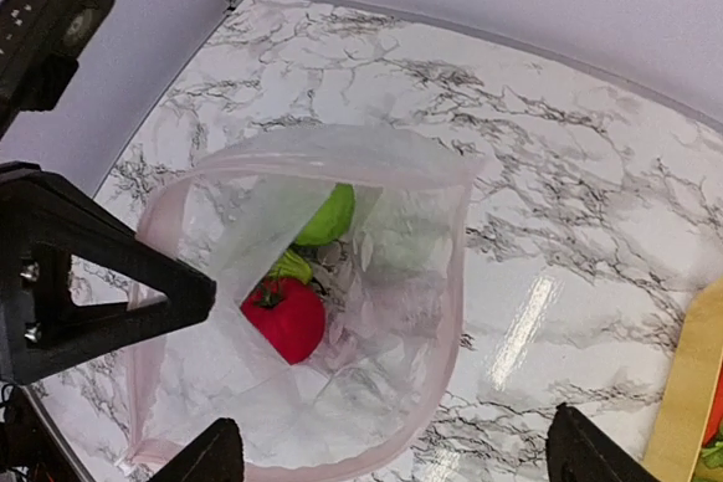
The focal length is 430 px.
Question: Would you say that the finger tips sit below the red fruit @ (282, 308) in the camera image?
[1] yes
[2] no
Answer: [1] yes

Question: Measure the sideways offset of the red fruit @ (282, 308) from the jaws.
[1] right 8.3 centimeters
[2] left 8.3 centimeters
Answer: [2] left 8.3 centimeters

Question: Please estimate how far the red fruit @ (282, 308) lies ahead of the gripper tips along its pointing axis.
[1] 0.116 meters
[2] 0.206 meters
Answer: [2] 0.206 meters

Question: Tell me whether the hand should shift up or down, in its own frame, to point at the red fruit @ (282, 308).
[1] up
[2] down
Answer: [2] down

